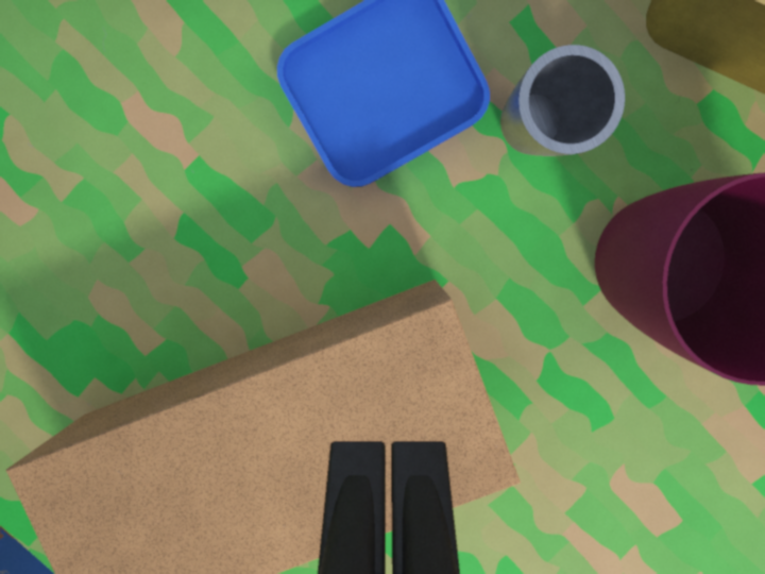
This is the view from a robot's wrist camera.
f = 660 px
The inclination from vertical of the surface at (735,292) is 7 degrees.
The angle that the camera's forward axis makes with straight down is 7 degrees.
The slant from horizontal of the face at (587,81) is 87 degrees.
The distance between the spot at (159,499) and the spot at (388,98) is 25.6 cm.
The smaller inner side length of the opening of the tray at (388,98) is 8.5 cm.
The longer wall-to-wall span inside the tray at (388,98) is 9.9 cm.
